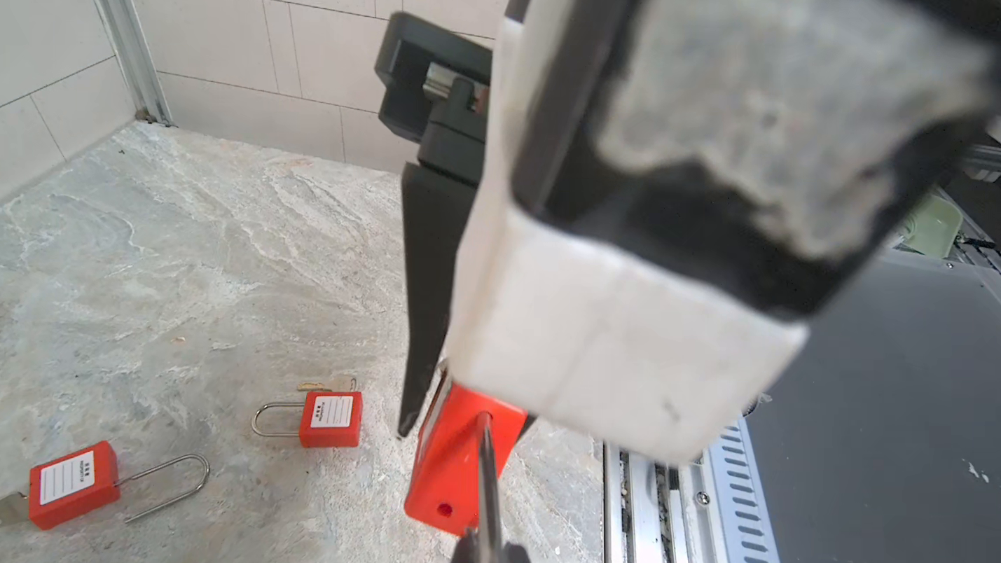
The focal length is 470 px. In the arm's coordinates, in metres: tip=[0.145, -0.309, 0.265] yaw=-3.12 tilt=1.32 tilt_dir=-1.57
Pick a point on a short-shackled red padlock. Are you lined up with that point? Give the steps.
Short-shackled red padlock: pixel (330, 419)
Spot straight below the gripper: (475, 561)
Gap right in the image ≈ -0.099 m
Gap up in the image ≈ 0.187 m
Image right, in the arm's axes = (cos(yaw), sin(yaw)) = (cos(-3.12), sin(-3.12)) = (-1.000, -0.022)
Image up, in the arm's axes = (-sin(yaw), cos(yaw)) = (0.022, -1.000)
Move = gap right * image right + gap up * image up = -0.099 * (-1.000, -0.022) + 0.187 * (0.022, -1.000) = (0.103, -0.185) m
Goal = tip + move = (0.145, -0.309) + (0.103, -0.185) = (0.248, -0.494) m
Length of the move = sqrt(0.103^2 + (-0.185)^2) = 0.212 m
Lined up (within 0.02 m)? 0.212 >= 0.02, so no
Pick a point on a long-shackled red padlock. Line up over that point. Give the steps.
Long-shackled red padlock: pixel (74, 484)
Spot straight below the gripper: (475, 561)
Gap right in the image ≈ -0.262 m
Gap up in the image ≈ 0.130 m
Image right, in the arm's axes = (cos(yaw), sin(yaw)) = (cos(-3.12), sin(-3.12)) = (-1.000, -0.022)
Image up, in the arm's axes = (-sin(yaw), cos(yaw)) = (0.022, -1.000)
Move = gap right * image right + gap up * image up = -0.262 * (-1.000, -0.022) + 0.130 * (0.022, -1.000) = (0.265, -0.124) m
Goal = tip + move = (0.145, -0.309) + (0.265, -0.124) = (0.410, -0.433) m
Length of the move = sqrt(0.265^2 + (-0.124)^2) = 0.293 m
Lined up before moving (within 0.02 m)? 0.293 >= 0.02, so no
